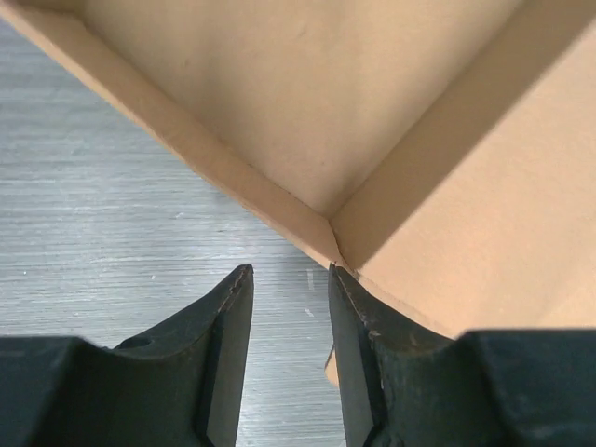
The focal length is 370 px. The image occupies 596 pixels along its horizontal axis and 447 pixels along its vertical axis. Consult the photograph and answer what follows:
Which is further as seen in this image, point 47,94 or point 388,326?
point 47,94

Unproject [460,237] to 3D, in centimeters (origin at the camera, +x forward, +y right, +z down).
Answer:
(17.8, 8.2, 0.5)

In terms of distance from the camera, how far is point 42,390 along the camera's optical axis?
32 millimetres

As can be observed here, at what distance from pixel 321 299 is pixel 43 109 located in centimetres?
20.9

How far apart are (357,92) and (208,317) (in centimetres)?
17.3

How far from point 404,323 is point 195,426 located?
50 millimetres

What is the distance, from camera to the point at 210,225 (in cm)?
23.7

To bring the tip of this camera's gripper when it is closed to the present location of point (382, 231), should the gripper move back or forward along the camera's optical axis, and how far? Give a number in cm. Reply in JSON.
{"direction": "forward", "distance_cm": 3.5}

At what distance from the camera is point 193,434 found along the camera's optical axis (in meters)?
0.072

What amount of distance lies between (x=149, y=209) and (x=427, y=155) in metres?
0.168

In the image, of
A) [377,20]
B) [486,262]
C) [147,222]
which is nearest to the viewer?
[486,262]

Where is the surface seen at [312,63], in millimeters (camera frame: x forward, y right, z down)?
(210, 11, -94)

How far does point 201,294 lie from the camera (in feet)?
0.830

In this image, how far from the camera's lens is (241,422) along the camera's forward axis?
0.295m

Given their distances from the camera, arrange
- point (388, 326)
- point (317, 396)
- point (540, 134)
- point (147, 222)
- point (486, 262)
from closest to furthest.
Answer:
1. point (388, 326)
2. point (540, 134)
3. point (486, 262)
4. point (147, 222)
5. point (317, 396)

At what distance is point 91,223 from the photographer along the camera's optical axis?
0.228 metres

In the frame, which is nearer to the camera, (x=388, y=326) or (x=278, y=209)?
(x=388, y=326)

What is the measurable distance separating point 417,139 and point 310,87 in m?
0.070

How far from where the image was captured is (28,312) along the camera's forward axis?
0.803ft

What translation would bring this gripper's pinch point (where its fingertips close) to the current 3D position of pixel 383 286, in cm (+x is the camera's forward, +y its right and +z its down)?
(3.4, 4.7, 1.2)

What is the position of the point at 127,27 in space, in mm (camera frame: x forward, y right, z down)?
(194, -89, -107)

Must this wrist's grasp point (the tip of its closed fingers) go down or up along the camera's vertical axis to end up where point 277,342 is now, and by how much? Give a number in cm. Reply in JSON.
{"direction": "down", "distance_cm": 6.8}

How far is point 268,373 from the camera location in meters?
0.282

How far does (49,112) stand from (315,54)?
6.06 inches

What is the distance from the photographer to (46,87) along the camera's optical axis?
0.655 feet

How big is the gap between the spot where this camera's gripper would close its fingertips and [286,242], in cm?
9.7
